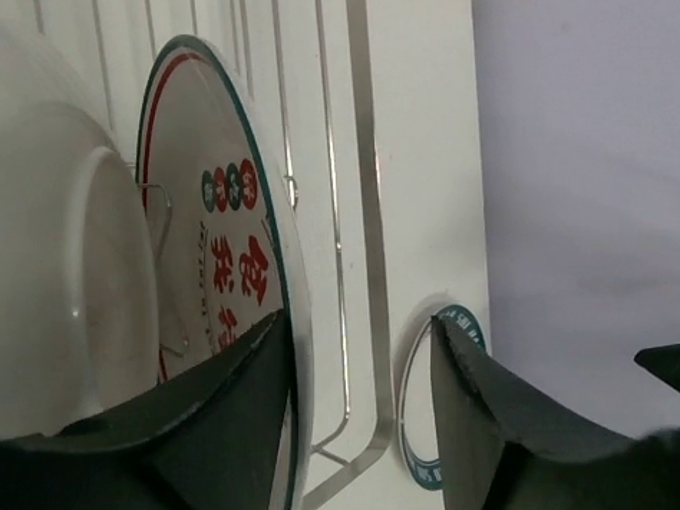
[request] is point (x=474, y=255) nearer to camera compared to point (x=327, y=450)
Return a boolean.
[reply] false
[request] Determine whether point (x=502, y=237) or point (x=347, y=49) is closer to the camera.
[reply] point (x=347, y=49)
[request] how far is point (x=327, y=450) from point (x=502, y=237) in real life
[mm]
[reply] 407
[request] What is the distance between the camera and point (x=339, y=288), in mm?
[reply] 486
